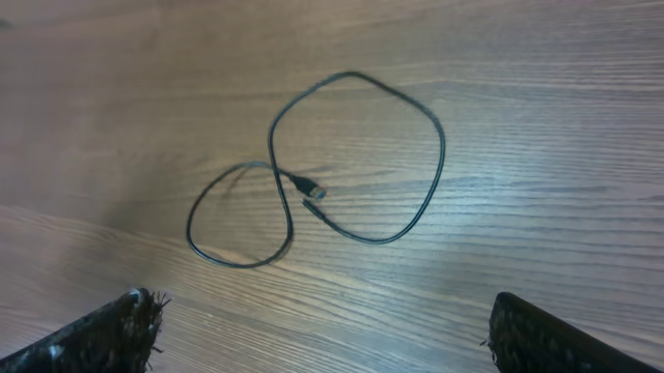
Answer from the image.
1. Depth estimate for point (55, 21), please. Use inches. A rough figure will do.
About 26 inches from the camera.
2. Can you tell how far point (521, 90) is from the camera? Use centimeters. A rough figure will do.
I'd say 33 centimeters.
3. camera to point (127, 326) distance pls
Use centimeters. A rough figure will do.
8 centimeters or so.
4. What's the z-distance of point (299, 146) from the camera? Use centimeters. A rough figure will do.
I'd estimate 42 centimeters.
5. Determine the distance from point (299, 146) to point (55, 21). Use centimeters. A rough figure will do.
Around 64 centimeters.
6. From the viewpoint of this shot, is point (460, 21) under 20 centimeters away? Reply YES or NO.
NO
